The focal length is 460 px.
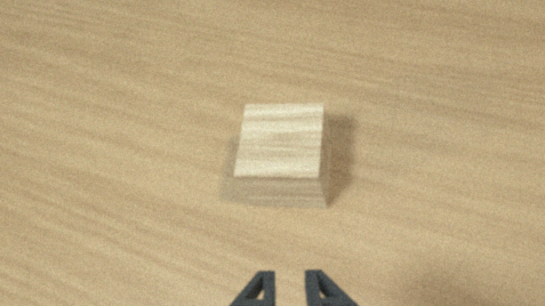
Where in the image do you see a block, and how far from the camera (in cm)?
(285, 155), 19.8 cm

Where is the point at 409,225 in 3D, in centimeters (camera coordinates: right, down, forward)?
(6.2, 3.3, 21.0)

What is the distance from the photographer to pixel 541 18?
0.246m

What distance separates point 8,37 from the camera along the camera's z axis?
329 mm

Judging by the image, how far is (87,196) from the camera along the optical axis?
253 mm

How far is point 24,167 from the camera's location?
0.272 meters

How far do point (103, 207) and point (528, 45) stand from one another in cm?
23.9

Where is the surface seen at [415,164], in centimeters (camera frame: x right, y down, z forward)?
(6.9, 0.6, 22.2)

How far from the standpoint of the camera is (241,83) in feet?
0.876

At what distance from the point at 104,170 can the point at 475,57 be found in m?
0.210

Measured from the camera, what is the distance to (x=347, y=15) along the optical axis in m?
0.274

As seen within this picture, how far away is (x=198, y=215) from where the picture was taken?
23.4 centimetres

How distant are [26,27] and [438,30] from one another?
0.276 m

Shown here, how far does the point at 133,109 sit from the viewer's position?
0.275 m
